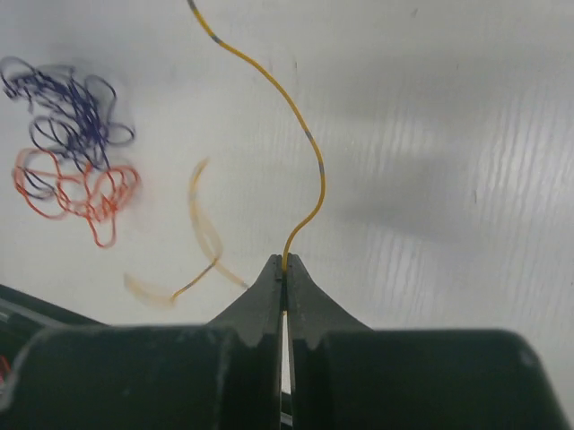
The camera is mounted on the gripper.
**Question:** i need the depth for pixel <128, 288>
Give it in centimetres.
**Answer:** 31.4

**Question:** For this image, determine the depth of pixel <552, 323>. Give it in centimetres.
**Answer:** 18.5

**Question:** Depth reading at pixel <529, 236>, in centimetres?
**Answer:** 18.0

